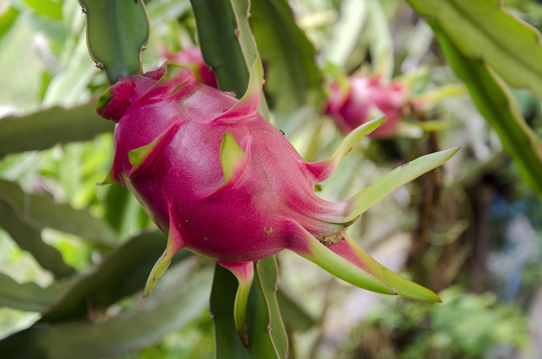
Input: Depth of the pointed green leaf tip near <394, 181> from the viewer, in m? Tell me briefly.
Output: I'd estimate 0.295 m.
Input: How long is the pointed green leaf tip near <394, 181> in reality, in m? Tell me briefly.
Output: Looks like 0.055 m.
